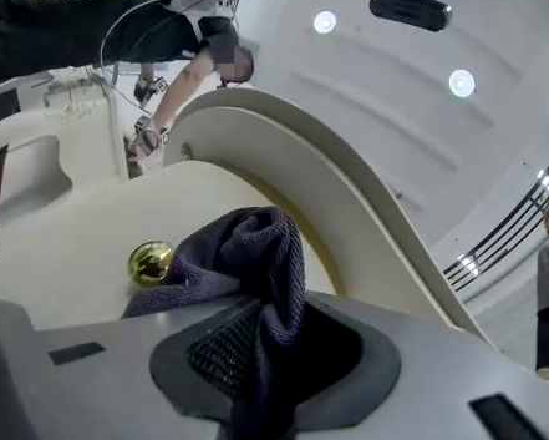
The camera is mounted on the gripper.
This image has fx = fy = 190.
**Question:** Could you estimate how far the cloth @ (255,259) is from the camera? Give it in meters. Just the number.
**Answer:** 0.103

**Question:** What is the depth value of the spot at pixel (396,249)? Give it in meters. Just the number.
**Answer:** 0.156

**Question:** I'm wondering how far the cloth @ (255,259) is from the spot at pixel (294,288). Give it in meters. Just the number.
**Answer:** 0.026

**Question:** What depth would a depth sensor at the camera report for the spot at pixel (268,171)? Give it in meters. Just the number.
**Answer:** 0.199

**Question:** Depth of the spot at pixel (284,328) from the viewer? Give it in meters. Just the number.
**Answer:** 0.088

